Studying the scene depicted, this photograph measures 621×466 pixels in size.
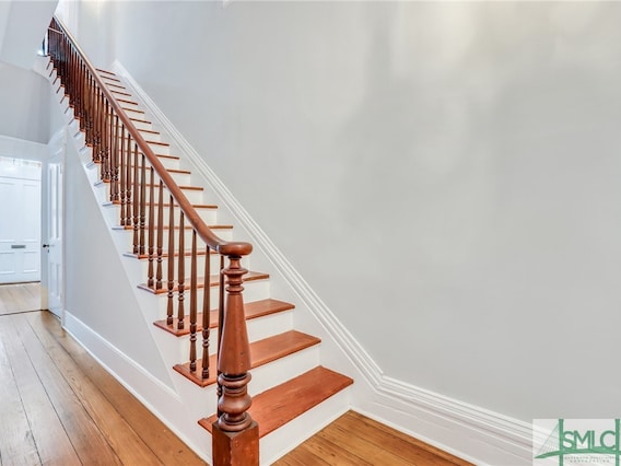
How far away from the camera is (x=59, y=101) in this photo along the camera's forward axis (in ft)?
11.6

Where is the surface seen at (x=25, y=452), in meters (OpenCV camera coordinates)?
(-1.36, 1.05, 1.53)

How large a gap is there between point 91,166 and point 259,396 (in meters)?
2.37

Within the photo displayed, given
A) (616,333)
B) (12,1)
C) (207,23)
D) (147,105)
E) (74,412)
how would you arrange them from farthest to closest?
(147,105) → (207,23) → (12,1) → (74,412) → (616,333)

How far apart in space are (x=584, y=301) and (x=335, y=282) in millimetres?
1202

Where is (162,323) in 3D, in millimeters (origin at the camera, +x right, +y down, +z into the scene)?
(-837, 508, 1842)

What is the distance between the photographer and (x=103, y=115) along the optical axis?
271 cm

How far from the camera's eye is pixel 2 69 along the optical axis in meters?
3.77

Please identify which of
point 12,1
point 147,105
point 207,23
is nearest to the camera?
point 12,1

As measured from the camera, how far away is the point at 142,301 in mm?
1998

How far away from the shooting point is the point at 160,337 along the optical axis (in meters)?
1.84

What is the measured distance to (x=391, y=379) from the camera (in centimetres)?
186

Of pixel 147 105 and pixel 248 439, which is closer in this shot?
pixel 248 439

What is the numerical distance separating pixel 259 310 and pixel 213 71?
225cm

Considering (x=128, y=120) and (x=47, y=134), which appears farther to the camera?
(x=47, y=134)

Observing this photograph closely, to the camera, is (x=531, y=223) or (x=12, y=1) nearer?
(x=531, y=223)

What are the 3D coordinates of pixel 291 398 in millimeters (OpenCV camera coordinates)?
(-104, 874, 1759)

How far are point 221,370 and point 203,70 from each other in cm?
290

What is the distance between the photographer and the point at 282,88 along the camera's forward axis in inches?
96.0

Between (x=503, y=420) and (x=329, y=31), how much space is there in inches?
91.5

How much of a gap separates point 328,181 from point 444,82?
0.84 metres

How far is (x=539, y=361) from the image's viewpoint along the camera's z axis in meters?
1.45

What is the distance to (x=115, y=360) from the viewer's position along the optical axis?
2344mm
